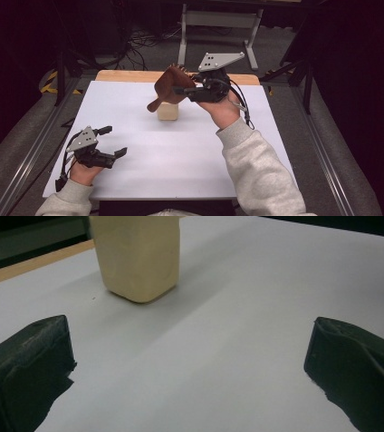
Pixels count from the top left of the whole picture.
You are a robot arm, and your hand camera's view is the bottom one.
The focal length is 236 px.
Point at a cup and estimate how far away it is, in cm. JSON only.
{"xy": [136, 249], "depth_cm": 23.7}
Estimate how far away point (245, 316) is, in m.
0.271
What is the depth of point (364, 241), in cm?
44.0
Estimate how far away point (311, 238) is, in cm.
46.0
